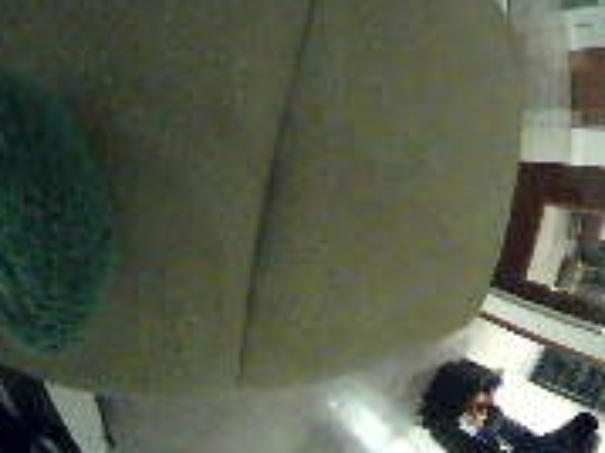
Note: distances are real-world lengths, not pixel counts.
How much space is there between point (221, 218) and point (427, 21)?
1.147 feet

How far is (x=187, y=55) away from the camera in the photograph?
15.8 cm

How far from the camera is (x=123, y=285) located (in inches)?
7.43

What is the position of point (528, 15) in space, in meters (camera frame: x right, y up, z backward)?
(1.601, 1.434, -0.914)

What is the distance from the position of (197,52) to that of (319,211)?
17.7 cm

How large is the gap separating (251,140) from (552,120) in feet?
5.838

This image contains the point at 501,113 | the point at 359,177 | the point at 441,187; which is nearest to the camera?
the point at 359,177

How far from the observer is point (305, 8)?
0.592ft

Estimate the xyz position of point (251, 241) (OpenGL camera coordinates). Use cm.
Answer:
(-4.6, -1.4, -22.9)

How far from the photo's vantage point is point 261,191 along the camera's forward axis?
21.9 centimetres

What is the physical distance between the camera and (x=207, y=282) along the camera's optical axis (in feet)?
0.726

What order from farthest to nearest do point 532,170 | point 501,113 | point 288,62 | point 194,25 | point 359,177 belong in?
point 532,170 → point 501,113 → point 359,177 → point 288,62 → point 194,25

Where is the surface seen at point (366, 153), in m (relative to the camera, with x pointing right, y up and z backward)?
(0.067, 0.075, -0.251)

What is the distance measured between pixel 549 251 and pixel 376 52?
5.424 feet

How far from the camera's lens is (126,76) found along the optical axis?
144mm

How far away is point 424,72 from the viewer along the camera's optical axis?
0.257 m

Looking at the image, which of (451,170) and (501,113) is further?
(501,113)

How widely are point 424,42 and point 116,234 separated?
393 mm

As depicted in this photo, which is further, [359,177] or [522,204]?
[522,204]

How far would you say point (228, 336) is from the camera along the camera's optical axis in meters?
0.245

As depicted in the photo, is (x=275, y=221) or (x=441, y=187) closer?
(x=275, y=221)

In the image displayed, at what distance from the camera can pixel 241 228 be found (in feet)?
0.726

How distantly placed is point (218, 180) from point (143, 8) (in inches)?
6.04
